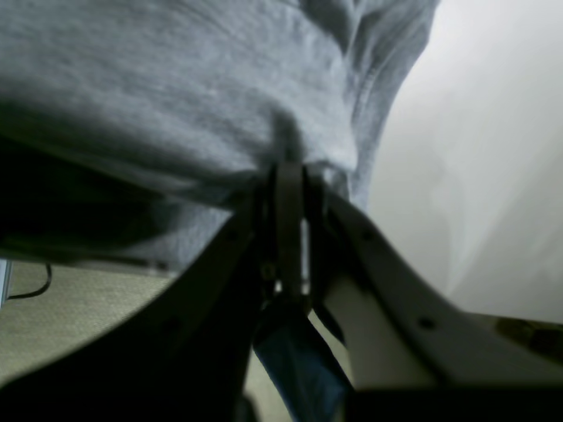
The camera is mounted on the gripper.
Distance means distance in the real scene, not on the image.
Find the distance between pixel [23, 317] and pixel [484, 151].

Approximately 43.7 inches.

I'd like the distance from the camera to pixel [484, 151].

Approximately 11.4 inches.

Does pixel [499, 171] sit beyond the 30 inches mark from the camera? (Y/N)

N.

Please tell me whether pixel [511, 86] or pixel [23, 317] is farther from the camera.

Pixel [23, 317].

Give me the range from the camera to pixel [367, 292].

Approximately 2.7 inches.

